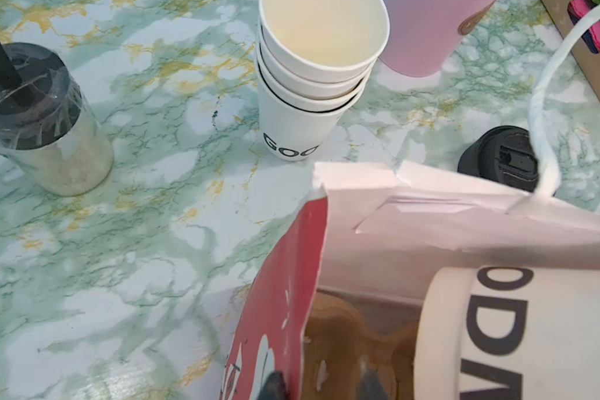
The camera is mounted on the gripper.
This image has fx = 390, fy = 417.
Q: Hit the black lid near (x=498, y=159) from its left side, as seen in the image: would it move toward the picture's middle?
A: No.
Q: If the cup is handed over to where the black lid sits, which way does it travel in the image, left or right?
A: Right.
